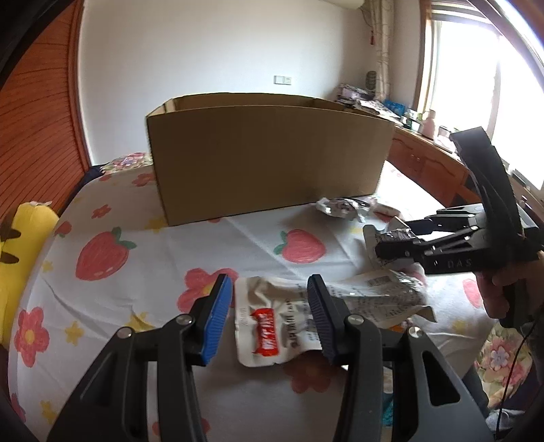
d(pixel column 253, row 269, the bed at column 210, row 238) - 58 millimeters
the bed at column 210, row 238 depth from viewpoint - 204 millimeters
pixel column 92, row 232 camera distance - 191 millimeters
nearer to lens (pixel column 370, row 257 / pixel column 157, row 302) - Pixel column 157, row 302
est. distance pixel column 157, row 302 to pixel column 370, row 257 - 198 millimeters
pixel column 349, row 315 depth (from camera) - 77 millimeters
